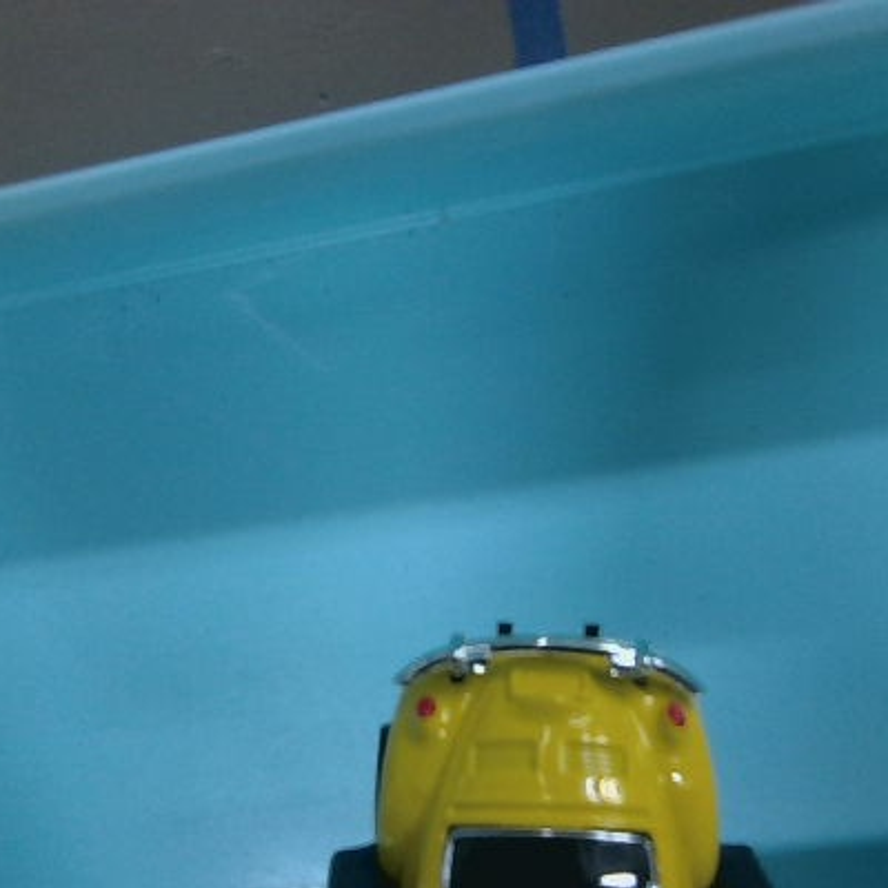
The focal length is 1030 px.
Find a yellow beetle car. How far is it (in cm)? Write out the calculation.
Position in the image: (547, 798)
Edge pixels: (378, 845), (718, 845)
Size in the image = 718 - 378 = 340 px
Physical size: about 4.7 cm
Distance = focal length * physical size / size in the image = 1030 * 4.7 / 340 = 14.2 cm
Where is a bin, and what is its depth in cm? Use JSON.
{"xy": [744, 342], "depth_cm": 21.1}
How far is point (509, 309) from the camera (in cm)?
21.5
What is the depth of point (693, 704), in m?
0.15
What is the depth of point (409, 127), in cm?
14.9
